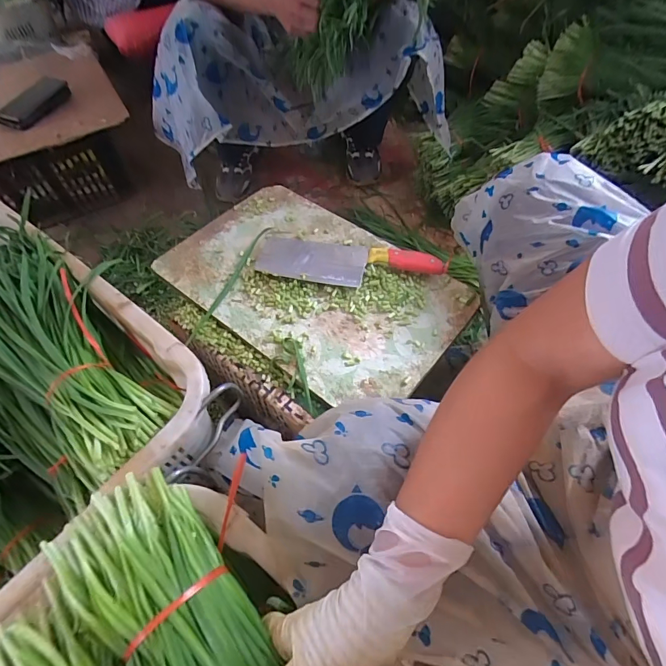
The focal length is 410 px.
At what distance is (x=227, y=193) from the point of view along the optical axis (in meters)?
1.201

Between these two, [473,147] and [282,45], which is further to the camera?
[473,147]

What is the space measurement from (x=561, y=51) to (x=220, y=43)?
0.931 m

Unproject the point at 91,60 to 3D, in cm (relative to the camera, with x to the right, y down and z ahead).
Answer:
(-66.7, -75.1, 112.0)

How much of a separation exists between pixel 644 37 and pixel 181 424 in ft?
4.634

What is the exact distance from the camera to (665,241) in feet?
0.744

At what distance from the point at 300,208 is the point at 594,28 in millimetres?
1001

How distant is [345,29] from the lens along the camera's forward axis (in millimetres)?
812

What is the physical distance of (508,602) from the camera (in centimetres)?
33.6

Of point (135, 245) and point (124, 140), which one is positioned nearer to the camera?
point (135, 245)

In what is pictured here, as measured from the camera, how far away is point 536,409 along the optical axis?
0.291 m

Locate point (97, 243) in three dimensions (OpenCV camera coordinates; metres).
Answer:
(-0.647, -0.246, 1.116)

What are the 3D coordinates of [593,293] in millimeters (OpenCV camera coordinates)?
(168, -26, 261)

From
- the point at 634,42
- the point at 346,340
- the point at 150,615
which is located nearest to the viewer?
the point at 150,615

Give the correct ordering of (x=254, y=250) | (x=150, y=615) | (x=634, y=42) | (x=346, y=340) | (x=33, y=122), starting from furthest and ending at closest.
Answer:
1. (x=634, y=42)
2. (x=33, y=122)
3. (x=254, y=250)
4. (x=346, y=340)
5. (x=150, y=615)

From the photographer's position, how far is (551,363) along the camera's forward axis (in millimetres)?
279

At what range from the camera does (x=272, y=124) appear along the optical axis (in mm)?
1045

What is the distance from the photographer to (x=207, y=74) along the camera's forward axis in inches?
34.10

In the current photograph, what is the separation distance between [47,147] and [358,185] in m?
0.817

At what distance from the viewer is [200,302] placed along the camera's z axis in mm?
629

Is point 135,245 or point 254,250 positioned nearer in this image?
point 254,250

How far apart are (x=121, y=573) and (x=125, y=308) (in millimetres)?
344

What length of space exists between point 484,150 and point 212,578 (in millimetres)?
1268
